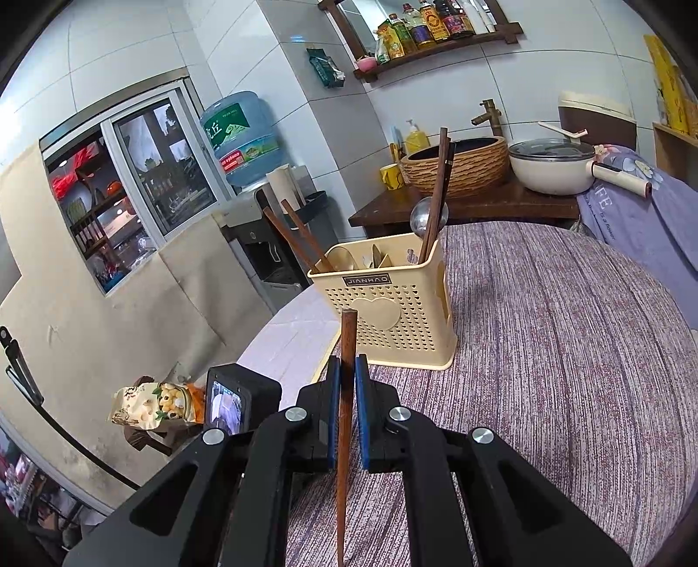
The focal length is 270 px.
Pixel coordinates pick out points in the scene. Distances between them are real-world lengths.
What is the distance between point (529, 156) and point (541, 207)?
138mm

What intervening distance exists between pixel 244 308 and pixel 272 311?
0.551ft

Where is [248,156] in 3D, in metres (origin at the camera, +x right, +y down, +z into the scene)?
(-0.382, -0.521, 0.869)

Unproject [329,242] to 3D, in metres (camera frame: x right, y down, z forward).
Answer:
(-0.087, -0.227, 1.163)

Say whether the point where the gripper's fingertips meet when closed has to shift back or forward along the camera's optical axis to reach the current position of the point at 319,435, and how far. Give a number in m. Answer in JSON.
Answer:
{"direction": "back", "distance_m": 0.056}

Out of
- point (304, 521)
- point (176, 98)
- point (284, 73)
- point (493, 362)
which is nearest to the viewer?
point (304, 521)

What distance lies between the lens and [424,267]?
22.7 cm

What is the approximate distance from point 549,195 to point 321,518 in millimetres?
851

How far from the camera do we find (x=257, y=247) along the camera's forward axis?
1.12 m

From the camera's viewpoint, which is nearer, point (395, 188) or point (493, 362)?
point (493, 362)

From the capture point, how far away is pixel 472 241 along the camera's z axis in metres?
0.52

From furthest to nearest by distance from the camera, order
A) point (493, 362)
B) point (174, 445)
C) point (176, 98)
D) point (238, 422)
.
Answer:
point (176, 98) → point (174, 445) → point (493, 362) → point (238, 422)

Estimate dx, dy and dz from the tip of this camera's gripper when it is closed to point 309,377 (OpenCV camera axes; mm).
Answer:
(-60, 90, 260)

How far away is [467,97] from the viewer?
2.599 feet

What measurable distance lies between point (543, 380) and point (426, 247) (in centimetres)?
20.2

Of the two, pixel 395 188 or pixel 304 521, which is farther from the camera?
pixel 395 188

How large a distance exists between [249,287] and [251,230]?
32.5 cm

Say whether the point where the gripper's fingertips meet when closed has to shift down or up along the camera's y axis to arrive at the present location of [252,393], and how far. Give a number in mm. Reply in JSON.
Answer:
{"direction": "down", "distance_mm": 33}

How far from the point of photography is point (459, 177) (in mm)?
682

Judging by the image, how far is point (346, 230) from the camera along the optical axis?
113.7cm

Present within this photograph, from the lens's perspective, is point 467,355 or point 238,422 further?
point 467,355

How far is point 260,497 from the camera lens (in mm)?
46

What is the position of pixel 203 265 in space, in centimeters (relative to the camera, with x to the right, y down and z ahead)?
(-64.0, -12.4, 105.8)

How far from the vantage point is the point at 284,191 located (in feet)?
2.85

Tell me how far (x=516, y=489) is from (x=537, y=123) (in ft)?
3.87

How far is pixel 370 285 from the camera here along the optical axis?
269 millimetres

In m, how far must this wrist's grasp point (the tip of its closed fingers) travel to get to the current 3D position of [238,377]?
0.11
